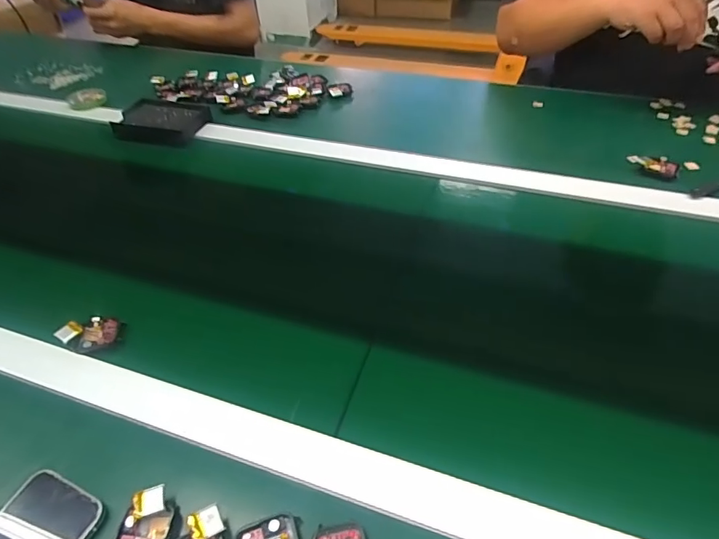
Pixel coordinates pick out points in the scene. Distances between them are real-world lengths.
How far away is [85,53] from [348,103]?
24.06 inches

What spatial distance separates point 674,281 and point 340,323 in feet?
2.166

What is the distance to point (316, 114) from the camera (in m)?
0.810

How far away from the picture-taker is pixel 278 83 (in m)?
0.857

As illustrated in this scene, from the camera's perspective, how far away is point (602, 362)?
1002 millimetres

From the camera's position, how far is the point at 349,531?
0.328m

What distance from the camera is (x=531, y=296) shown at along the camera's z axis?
1.045m

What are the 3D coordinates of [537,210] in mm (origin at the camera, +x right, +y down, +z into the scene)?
(383, -128, 1008)

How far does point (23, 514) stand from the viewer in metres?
0.349

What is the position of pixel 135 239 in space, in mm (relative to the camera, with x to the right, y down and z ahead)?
(-489, -66, 1024)

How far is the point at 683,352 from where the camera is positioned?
91.5 centimetres

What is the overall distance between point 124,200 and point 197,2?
505mm

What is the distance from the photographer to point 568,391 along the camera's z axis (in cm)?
102.2

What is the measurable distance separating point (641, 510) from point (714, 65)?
0.641m

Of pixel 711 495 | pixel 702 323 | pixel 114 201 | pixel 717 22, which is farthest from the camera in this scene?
pixel 114 201

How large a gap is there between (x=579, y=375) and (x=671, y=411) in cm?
17.3

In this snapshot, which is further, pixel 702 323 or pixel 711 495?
pixel 702 323

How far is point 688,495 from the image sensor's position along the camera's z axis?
0.437 m

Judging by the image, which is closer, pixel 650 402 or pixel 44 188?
pixel 44 188

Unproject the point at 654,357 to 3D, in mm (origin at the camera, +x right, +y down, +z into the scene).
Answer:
(598, 178, 952)

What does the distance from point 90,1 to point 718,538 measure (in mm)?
1373

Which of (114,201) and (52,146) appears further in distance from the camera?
(114,201)

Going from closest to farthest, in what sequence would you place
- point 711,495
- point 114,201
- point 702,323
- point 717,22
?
point 711,495 → point 717,22 → point 702,323 → point 114,201
